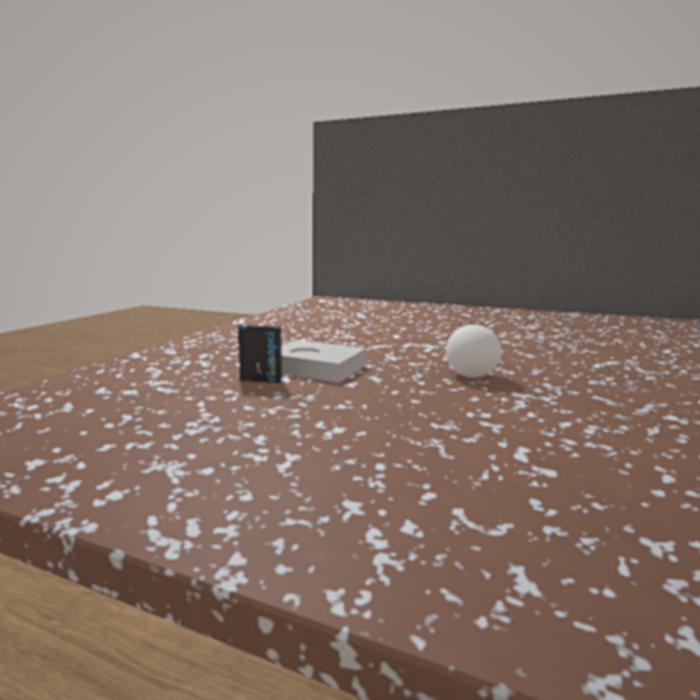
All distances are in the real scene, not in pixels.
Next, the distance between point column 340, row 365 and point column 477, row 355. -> 14.1 centimetres
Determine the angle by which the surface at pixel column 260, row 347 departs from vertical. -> 0°
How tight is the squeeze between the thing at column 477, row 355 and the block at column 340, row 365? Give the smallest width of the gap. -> 9.1 centimetres
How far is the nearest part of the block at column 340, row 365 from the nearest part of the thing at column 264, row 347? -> 2.3 centimetres
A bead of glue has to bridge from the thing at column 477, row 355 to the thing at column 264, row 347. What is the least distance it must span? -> 17.9 centimetres
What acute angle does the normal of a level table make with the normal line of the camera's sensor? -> 76°
